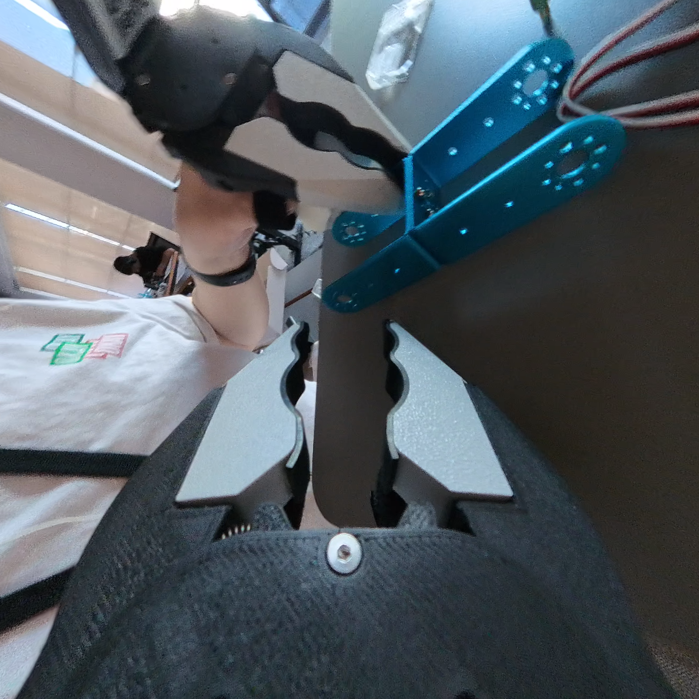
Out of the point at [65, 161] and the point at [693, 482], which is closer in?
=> point at [693, 482]
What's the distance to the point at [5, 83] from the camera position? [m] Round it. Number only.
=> 3.01
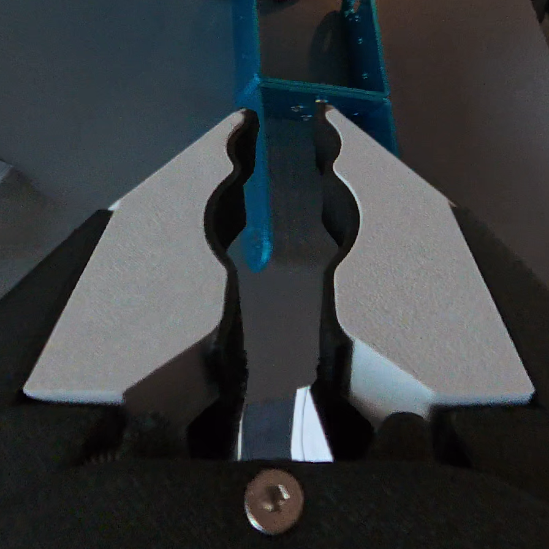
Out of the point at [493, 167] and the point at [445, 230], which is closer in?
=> point at [445, 230]
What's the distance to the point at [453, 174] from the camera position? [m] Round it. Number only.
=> 0.22
